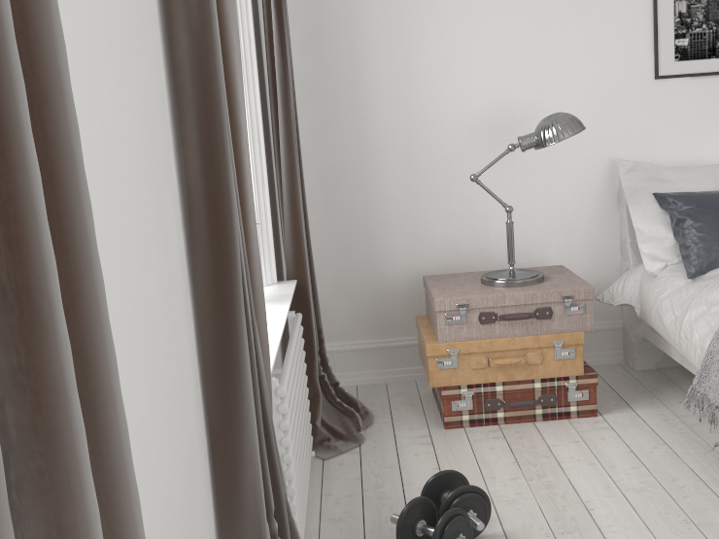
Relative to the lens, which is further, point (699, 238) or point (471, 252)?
point (471, 252)

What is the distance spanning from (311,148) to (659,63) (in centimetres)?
168

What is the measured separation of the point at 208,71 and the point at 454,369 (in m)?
2.14

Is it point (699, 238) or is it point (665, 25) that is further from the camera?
point (665, 25)

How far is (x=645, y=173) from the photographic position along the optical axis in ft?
12.8

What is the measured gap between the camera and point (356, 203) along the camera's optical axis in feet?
13.4

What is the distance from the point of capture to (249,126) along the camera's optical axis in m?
3.21

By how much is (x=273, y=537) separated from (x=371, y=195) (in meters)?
2.34

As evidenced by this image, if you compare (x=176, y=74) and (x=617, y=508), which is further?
(x=617, y=508)

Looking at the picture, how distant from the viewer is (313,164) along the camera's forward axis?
4.05 meters

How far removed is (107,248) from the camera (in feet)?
3.72

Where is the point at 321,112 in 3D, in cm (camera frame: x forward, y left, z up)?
(401, 18, 73)

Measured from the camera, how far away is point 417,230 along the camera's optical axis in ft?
13.5

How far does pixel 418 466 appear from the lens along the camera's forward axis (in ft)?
10.5

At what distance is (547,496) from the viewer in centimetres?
288

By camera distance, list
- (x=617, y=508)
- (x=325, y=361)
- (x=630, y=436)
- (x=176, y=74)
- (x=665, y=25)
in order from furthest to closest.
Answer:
(x=665, y=25), (x=325, y=361), (x=630, y=436), (x=617, y=508), (x=176, y=74)

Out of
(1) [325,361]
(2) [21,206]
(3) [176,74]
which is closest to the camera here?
(2) [21,206]

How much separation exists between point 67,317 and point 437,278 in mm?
3415

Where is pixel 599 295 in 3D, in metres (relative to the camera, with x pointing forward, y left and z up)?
(3.97, -1.12, -0.12)

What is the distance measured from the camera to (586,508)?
279cm

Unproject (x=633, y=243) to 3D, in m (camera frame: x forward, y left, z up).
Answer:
(4.01, -1.28, 0.12)

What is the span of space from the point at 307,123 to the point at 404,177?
1.71 ft

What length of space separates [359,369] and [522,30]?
1786 mm
